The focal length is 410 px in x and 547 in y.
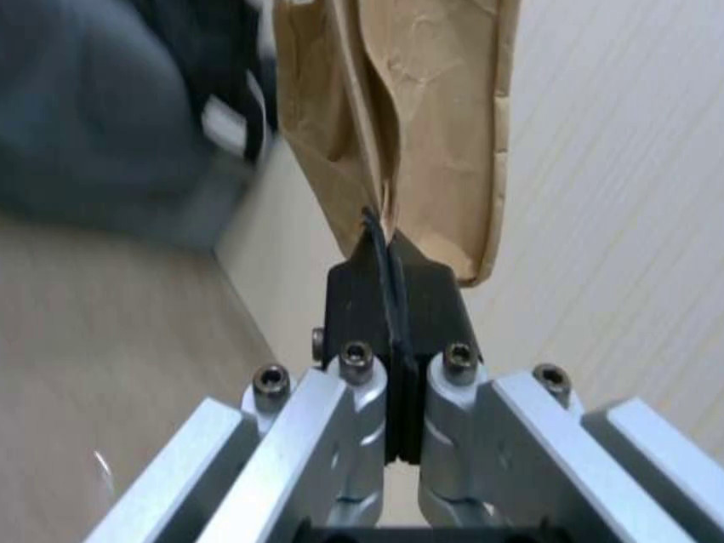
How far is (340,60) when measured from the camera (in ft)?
0.419

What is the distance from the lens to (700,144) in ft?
1.677

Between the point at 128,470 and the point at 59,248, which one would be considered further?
the point at 59,248

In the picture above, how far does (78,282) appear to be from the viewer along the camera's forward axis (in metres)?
0.396

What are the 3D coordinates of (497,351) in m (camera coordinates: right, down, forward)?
(0.193, 0.087, 0.606)

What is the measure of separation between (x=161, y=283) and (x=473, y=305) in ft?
1.398

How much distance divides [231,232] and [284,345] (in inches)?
6.34

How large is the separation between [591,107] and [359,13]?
0.554 meters

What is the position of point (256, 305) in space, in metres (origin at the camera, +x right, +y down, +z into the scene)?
(-0.149, 0.036, 0.591)

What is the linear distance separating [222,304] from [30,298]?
0.216 meters

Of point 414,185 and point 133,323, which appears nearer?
point 414,185

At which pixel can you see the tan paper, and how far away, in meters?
(419,103), 0.146 meters

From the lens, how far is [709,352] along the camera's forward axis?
491 millimetres

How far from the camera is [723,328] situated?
48.7cm

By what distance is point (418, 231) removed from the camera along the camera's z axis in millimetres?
152

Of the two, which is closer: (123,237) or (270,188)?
(123,237)

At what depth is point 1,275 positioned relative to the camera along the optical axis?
1.125ft

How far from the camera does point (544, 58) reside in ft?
1.991
